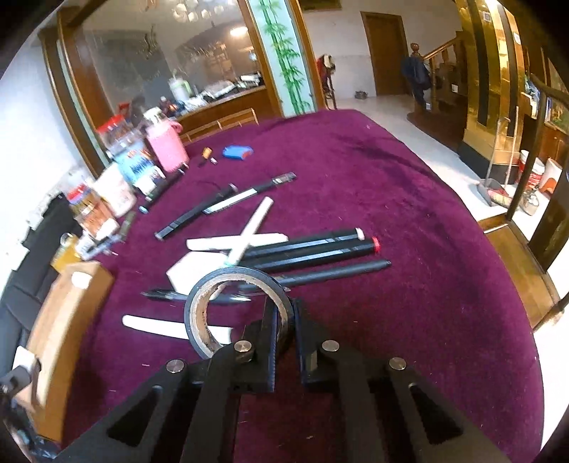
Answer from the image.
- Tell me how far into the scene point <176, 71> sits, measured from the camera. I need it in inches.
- Roughly 36.9 in from the viewpoint.
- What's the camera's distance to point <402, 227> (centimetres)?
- 20.7 cm.
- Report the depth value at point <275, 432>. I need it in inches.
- Point <275, 432> sits about 4.3 in away.
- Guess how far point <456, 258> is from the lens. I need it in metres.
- Maybe 0.158 m.
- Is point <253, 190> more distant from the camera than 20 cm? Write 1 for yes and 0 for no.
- 1
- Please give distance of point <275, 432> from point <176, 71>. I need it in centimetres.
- Roughly 162.0 cm.
